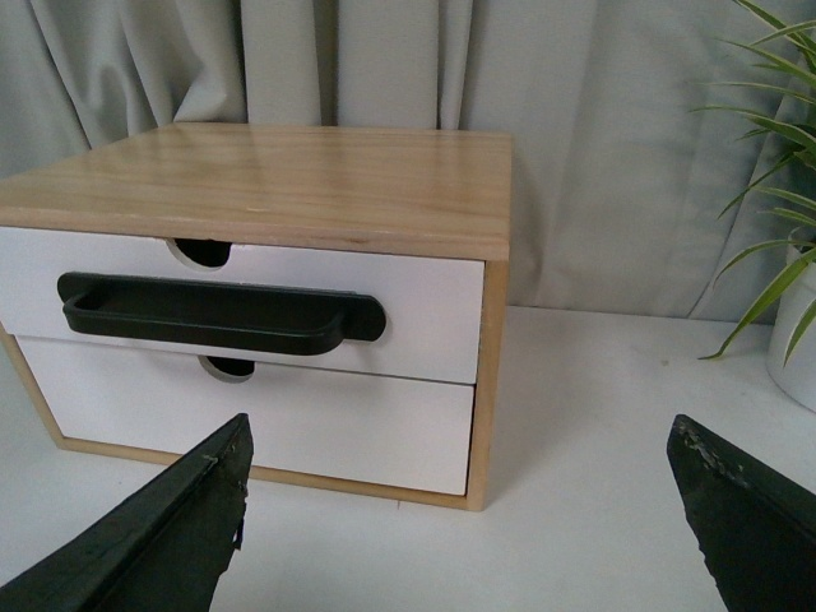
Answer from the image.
Report fingertip-to-black handle range. [centimeters] No need to be exact. Digits only. -> 22
Looking at this frame, how far are the fingertips from the drawer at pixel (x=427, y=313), in centimeters? No need to be exact. Digits only. -> 18
